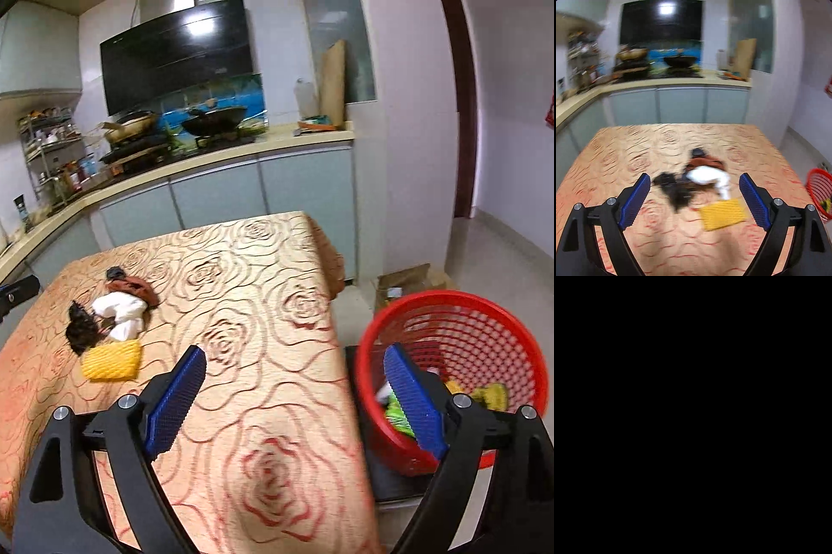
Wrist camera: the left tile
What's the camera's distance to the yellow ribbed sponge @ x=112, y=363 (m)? 0.232 m
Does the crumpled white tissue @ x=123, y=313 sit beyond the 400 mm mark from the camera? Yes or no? No
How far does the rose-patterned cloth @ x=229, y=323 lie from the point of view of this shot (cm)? 28.0 cm
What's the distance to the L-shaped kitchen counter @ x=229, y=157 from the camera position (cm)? 91.9 cm
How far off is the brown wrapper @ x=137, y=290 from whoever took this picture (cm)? 30.4 cm
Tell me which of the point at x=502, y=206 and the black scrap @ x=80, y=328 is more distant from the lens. The point at x=502, y=206
